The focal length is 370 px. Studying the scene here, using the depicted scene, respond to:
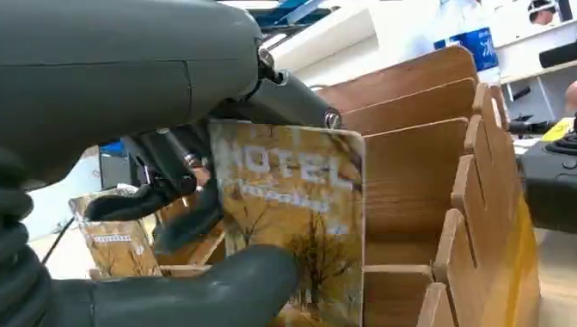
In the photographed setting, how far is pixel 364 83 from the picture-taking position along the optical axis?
262 millimetres

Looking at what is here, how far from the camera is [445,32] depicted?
0.420 meters

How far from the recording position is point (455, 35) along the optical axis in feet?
1.350

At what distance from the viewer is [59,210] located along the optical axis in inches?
54.04

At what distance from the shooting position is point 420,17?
47.0cm

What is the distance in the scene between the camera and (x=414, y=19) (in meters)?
0.464

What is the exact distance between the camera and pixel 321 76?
770 mm

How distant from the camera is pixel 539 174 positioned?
0.212 meters

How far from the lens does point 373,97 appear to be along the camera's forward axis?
10.22 inches
